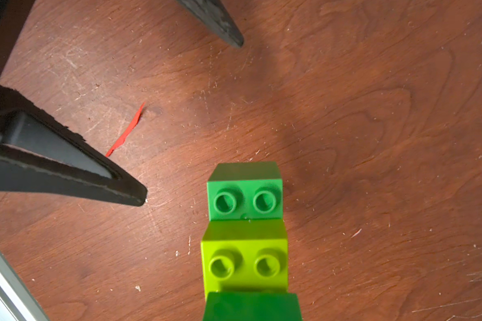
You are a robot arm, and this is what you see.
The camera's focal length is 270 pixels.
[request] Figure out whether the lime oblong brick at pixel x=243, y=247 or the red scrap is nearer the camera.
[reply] The lime oblong brick is nearer the lens.
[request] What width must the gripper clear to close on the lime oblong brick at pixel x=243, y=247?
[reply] Best guess: 31 millimeters.
